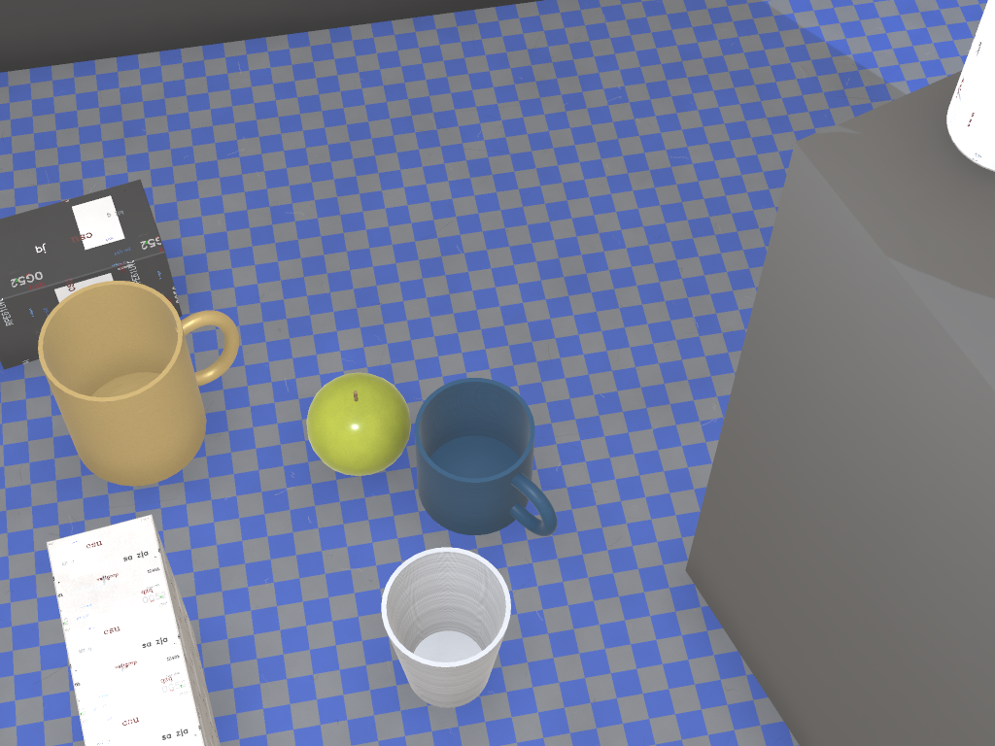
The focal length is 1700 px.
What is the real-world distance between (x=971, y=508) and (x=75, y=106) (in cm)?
84.4

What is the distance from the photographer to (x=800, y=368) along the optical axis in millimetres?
844

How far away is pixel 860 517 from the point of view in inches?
33.55

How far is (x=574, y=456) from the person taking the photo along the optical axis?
3.875 ft

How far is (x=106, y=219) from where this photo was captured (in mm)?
1181

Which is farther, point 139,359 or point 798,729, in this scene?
point 139,359

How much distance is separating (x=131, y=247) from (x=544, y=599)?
1.215ft

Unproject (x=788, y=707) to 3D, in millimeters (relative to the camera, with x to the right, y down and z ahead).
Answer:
(182, 209, 1065)

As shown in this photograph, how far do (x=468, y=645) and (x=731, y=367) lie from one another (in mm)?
284

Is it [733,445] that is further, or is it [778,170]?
[778,170]

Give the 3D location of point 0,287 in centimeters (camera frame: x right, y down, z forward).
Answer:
(-33.5, -5.8, 115.0)

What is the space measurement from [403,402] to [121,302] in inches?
7.81

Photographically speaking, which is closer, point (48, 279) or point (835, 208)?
point (835, 208)

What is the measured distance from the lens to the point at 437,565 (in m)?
1.04

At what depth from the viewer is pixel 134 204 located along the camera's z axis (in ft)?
3.90

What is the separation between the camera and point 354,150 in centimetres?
131.8

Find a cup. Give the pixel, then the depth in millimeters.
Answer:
[446, 623], 1100 millimeters

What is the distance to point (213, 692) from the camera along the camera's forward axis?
3.572 ft
